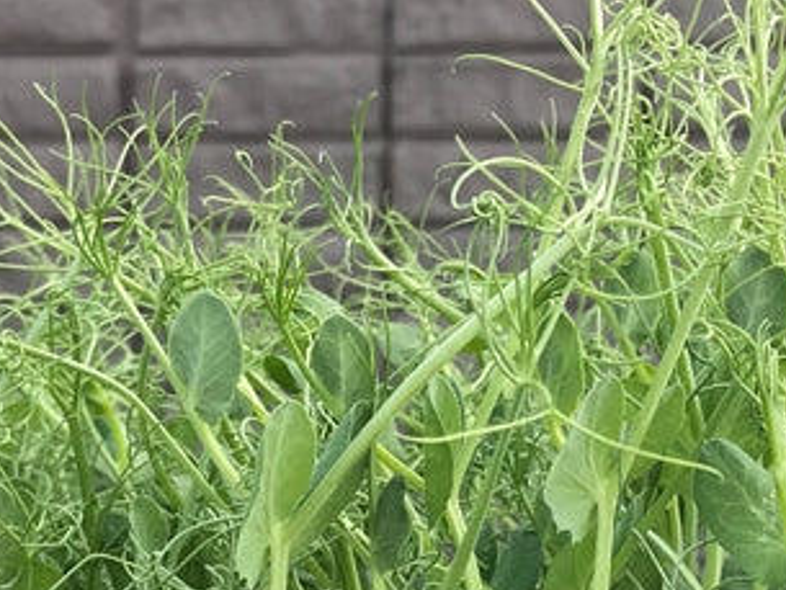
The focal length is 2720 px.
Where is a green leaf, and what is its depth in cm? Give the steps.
Position in the image: (277, 485)
Opposite edges: (246, 580), (302, 405)
Size in pixels = sqrt((302 - 246)^2 + (580 - 405)^2) = 184 px
Actual size ≈ 3.3 cm
Depth = focal length * actual size / size in pixels = 2720 * 3.3 / 184 = 48.8 cm
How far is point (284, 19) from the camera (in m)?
2.349
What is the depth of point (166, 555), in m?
0.562
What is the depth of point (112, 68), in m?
2.357
